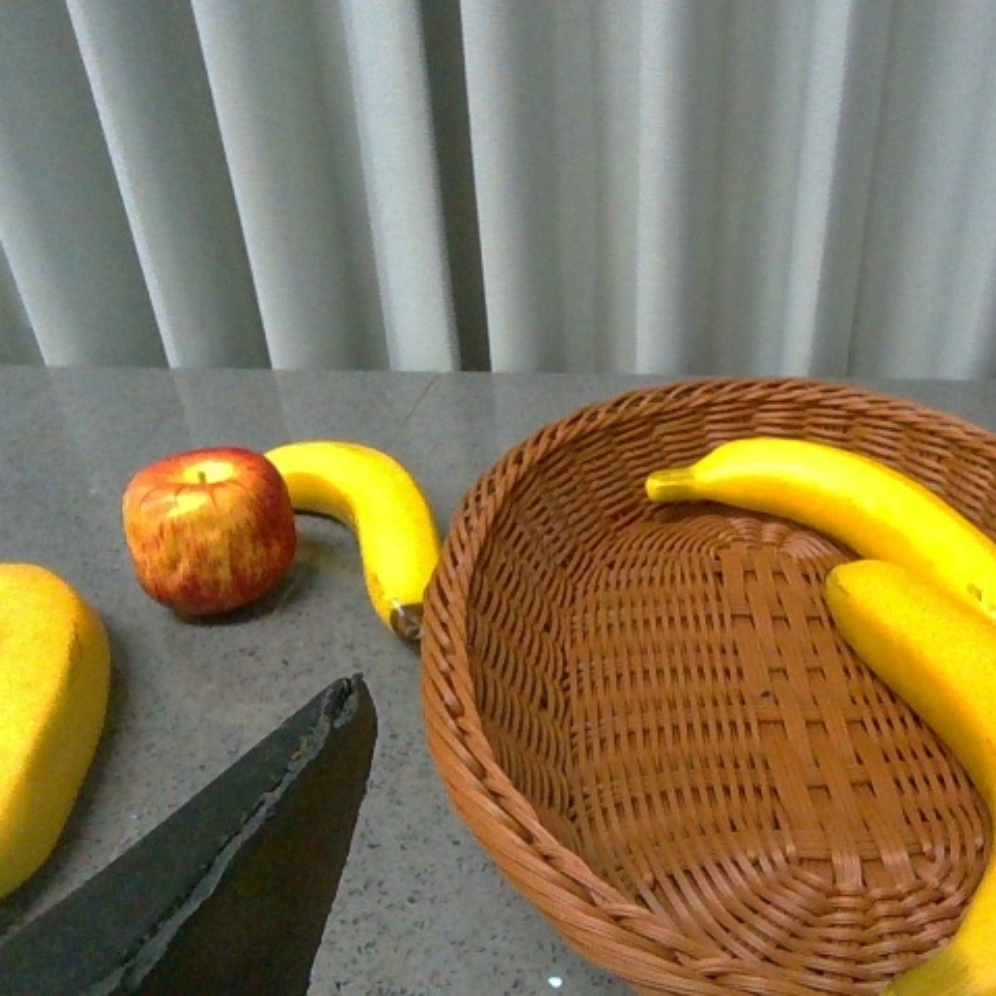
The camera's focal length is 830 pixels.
> If this photo were cut into a left photo and a right photo, which one, left or right, would the banana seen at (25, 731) mostly fit into?
left
> If a robot misplaced the apple onto the banana's location, which direction in the image fixes it, left or right?
right
> If the robot grabbed at the view's centre and missed the apple, which way should the next attempt move, left or right?
left
